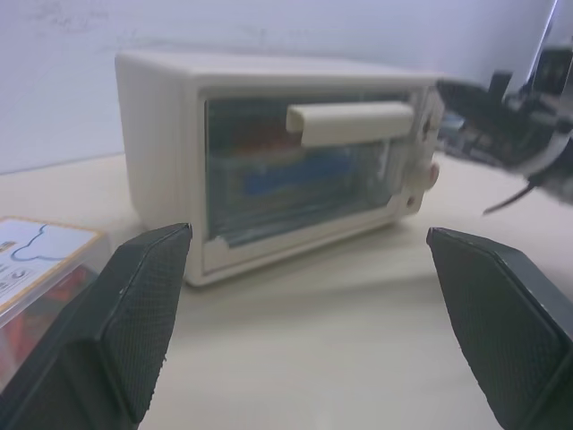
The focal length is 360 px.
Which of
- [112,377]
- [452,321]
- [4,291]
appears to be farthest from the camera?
[4,291]

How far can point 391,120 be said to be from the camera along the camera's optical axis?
33.2 cm

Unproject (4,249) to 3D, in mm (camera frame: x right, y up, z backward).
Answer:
(-204, -24, -251)

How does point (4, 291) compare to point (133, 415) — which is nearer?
point (133, 415)

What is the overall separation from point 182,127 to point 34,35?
424mm

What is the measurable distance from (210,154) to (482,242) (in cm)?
22.2

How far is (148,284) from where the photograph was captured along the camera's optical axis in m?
0.072

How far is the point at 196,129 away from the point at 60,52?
0.429 m

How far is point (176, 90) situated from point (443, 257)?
21.6 cm

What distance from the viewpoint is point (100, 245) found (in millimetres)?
270

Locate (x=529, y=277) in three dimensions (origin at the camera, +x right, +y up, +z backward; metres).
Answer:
(0.048, -0.012, -0.068)

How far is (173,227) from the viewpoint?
0.096 meters

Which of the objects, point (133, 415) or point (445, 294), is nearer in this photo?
point (133, 415)

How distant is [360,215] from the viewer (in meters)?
0.396

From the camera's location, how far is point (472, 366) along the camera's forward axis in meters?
0.080

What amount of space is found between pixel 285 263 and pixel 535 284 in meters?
0.301

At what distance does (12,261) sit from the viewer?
24.0 centimetres

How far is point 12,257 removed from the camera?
0.243m

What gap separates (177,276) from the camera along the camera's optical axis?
9.1cm

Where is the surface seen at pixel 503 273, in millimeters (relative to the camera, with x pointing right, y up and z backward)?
(44, -12, -70)

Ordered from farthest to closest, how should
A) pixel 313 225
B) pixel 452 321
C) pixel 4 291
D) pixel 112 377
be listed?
pixel 313 225 → pixel 4 291 → pixel 452 321 → pixel 112 377

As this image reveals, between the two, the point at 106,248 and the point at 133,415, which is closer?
the point at 133,415

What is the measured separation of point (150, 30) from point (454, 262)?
654mm
